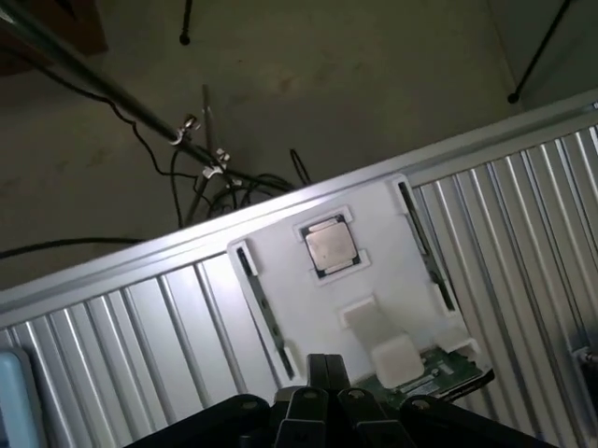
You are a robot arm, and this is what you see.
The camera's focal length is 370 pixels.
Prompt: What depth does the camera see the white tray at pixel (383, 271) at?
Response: 37.4 centimeters.

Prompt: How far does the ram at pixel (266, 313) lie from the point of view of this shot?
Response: 35.4 centimeters.

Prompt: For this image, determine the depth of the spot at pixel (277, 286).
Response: 37.2 centimeters.

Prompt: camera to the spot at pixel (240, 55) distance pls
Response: 125.6 centimeters.

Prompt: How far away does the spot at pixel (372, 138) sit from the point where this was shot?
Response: 124.5 centimeters.

